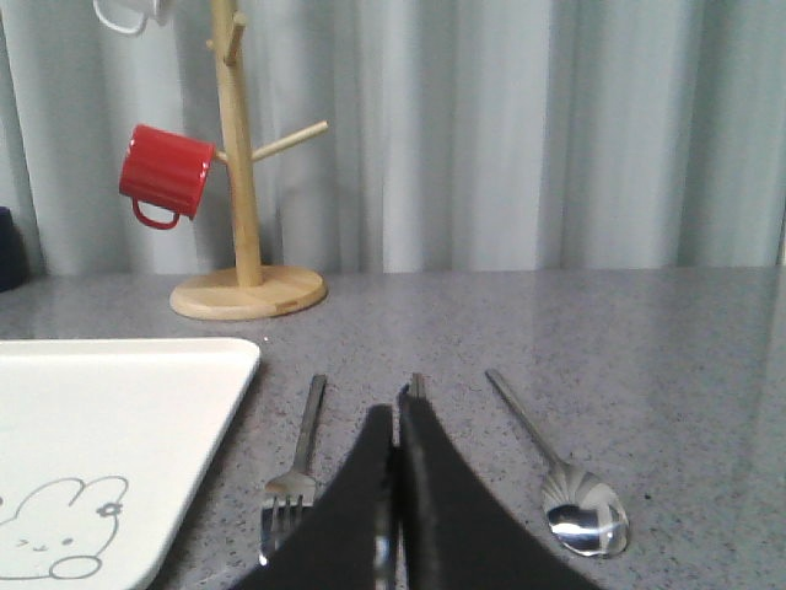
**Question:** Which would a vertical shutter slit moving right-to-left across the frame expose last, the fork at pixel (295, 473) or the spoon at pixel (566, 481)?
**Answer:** The fork

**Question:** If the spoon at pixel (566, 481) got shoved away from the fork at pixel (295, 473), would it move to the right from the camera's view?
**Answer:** Yes

